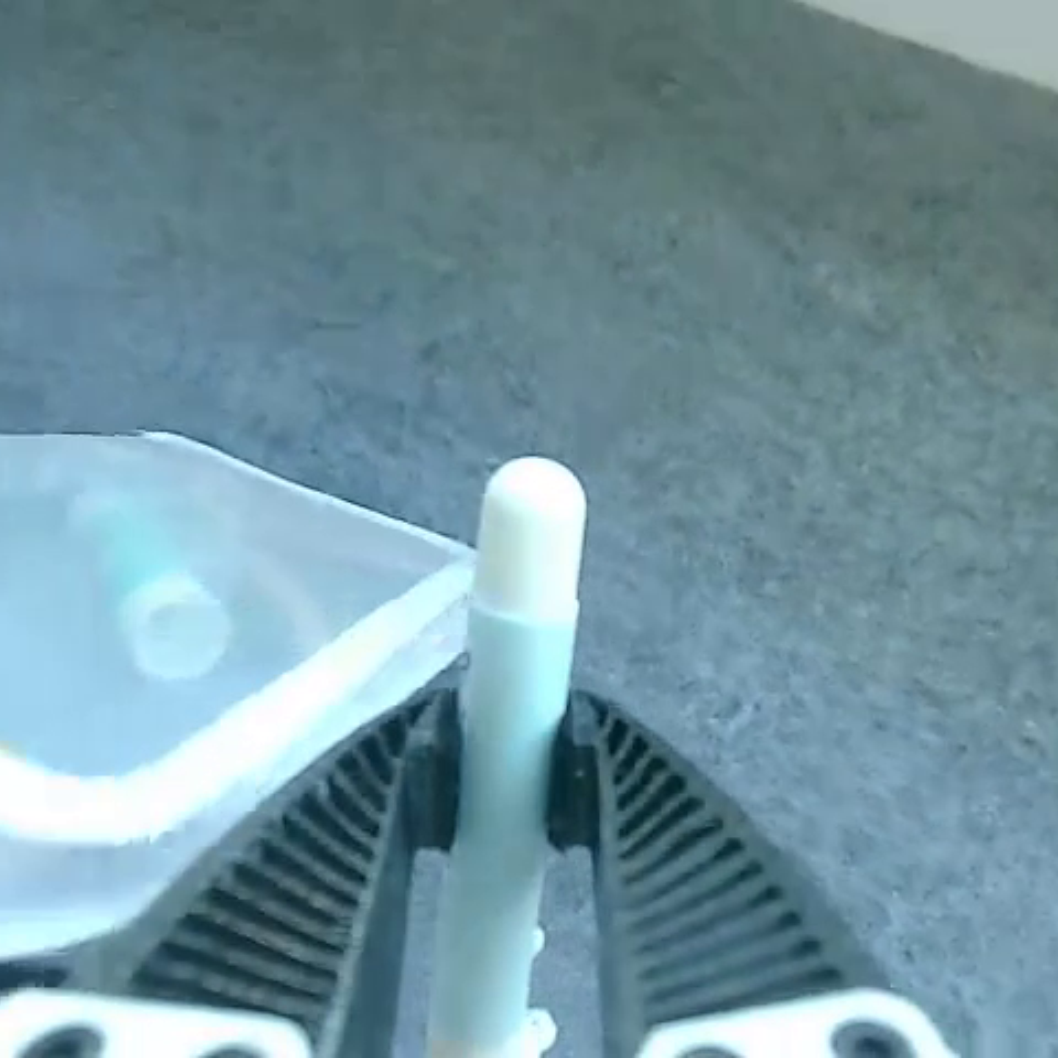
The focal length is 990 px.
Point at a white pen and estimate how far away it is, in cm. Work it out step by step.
Location: (514, 640)
Edge pixels: (461, 754), (550, 764)
Apparent span = √((550 − 461)² + (764 − 754)²) = 90 px
Physical span ≈ 1.1 cm
Depth = focal length × physical span ÷ apparent span = 990 × 1.1 ÷ 90 = 12.1 cm
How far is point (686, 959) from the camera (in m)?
0.085
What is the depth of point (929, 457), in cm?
31.0
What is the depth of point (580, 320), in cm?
33.0
